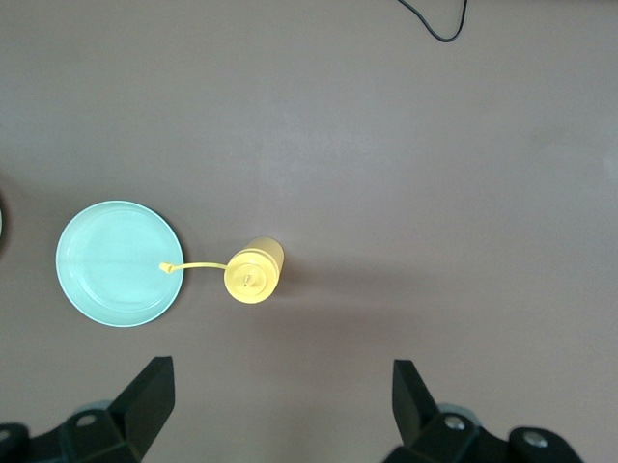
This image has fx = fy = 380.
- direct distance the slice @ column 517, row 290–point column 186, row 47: slice not found
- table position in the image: column 280, row 403
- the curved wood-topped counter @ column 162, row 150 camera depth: no curved wood-topped counter visible
